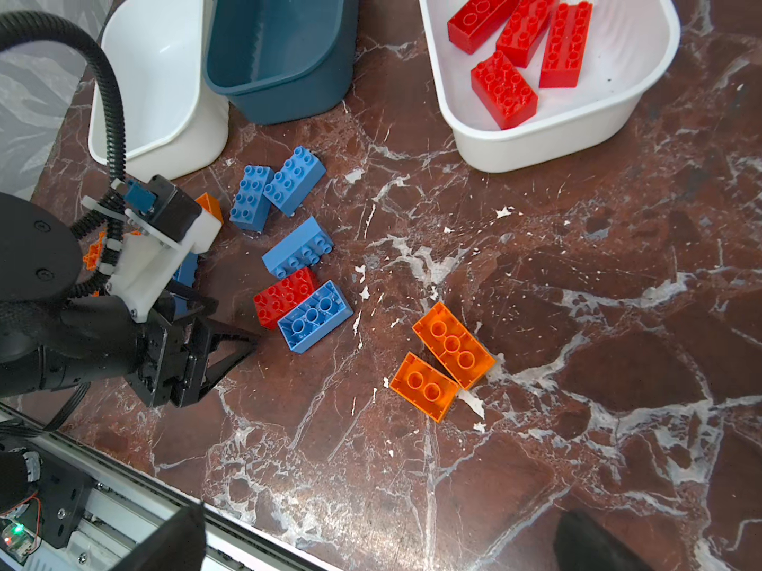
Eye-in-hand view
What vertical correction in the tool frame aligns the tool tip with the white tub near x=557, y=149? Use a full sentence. The up/down offset of the white tub near x=557, y=149 from the tool axis, in the gripper's own frame, is 7.3 centimeters up.
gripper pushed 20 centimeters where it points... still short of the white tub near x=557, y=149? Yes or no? yes
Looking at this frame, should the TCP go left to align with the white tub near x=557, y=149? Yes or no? no
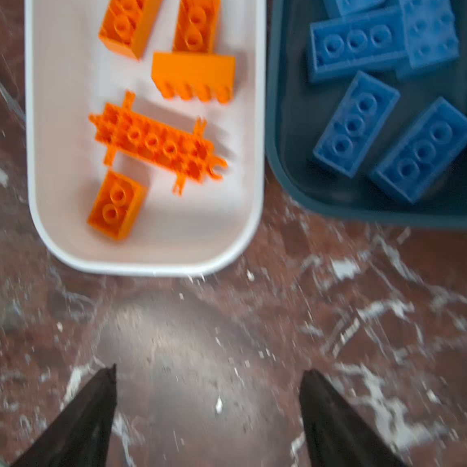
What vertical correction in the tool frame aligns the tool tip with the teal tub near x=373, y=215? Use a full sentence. The up/down offset of the teal tub near x=373, y=215 from the tool axis, in the gripper's own frame, is 1.9 centimeters up.
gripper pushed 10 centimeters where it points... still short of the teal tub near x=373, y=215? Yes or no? no
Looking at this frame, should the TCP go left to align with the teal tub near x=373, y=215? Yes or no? no
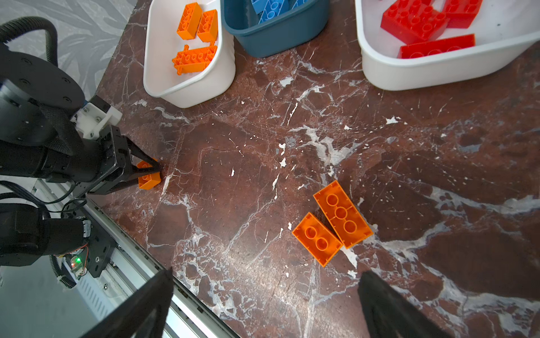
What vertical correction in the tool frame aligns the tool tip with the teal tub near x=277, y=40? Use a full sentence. The up/down offset of the teal tub near x=277, y=40 from the tool axis, in the gripper's own frame, is 12.1 centimeters up.
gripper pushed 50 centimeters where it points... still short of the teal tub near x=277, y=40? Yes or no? no
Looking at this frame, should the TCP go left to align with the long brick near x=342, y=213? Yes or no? no
